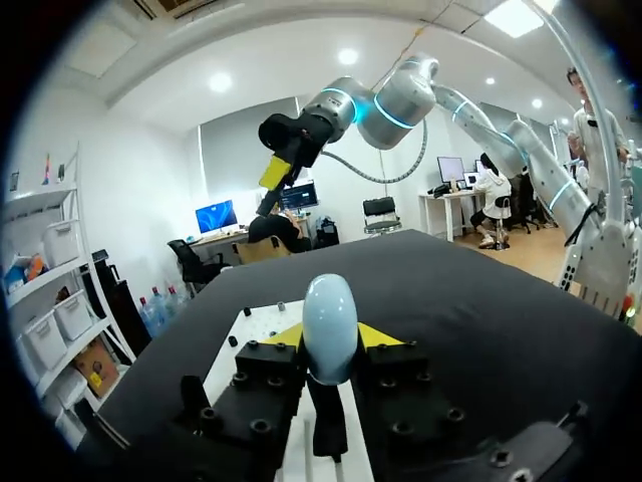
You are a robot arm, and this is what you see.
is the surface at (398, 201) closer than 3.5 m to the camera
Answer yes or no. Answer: Yes.
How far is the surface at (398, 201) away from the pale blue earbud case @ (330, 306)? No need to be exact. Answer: 2.83 m.
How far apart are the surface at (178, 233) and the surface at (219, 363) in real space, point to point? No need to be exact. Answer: 2.75 m.
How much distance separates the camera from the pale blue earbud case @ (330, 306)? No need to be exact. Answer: 0.09 m.
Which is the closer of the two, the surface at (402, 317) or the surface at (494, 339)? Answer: The surface at (494, 339).
